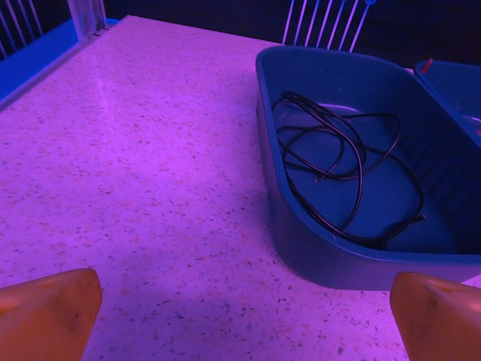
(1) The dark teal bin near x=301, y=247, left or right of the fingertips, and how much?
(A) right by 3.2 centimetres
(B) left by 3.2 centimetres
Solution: A
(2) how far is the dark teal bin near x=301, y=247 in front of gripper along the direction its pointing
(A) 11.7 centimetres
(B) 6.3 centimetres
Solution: B
